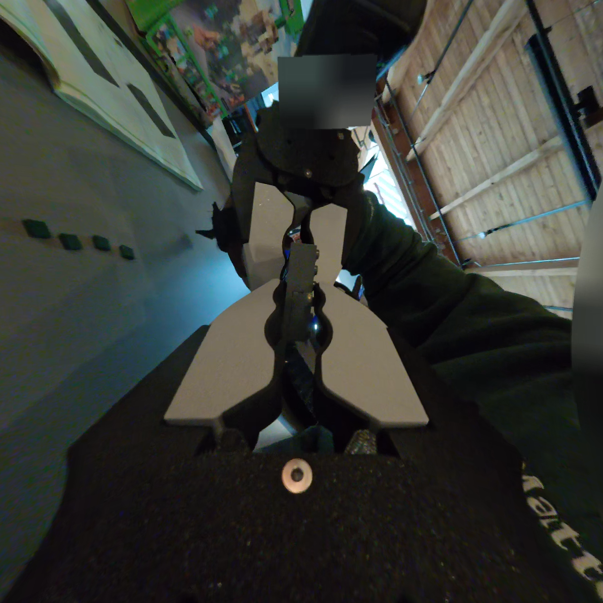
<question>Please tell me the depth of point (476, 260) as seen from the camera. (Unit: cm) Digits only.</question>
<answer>453.9</answer>
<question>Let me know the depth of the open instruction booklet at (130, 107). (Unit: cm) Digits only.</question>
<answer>25.9</answer>
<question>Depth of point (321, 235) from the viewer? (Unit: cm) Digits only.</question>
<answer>16.7</answer>
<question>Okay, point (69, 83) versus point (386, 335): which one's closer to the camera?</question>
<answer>point (386, 335)</answer>
